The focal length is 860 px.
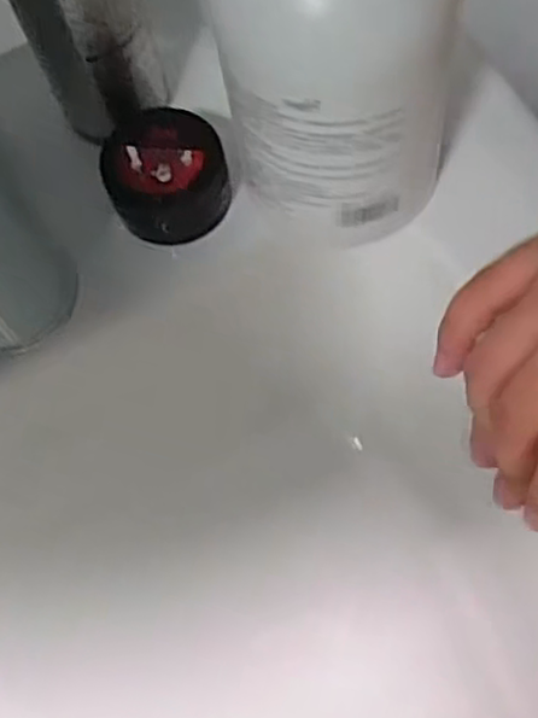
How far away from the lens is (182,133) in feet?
1.11

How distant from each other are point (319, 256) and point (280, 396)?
0.07m

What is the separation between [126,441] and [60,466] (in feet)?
0.10

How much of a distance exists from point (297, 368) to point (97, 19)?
0.532ft

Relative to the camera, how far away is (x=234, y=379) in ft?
1.29

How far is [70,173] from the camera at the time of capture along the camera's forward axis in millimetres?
385

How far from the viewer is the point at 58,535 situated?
1.341ft

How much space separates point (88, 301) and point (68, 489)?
9.1 centimetres

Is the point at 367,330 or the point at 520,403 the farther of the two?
the point at 367,330

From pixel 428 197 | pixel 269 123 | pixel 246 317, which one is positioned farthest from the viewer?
pixel 246 317

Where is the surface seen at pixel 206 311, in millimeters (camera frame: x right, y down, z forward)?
(-27, -20, 378)

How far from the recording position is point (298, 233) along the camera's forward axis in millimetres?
348

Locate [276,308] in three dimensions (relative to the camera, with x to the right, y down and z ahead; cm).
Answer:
(0.4, -2.2, 37.3)

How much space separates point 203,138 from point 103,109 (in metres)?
0.04

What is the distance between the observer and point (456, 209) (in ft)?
1.13

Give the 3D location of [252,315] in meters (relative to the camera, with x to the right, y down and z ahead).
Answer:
(-0.007, -0.019, 0.376)

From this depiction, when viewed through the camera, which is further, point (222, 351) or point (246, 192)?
point (222, 351)

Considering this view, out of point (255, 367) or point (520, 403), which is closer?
point (520, 403)

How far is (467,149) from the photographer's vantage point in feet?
1.13

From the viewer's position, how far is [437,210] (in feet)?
1.13

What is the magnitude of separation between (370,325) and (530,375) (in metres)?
0.09

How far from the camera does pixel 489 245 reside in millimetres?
346

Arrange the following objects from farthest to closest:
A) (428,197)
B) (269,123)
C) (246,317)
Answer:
(246,317) > (428,197) > (269,123)
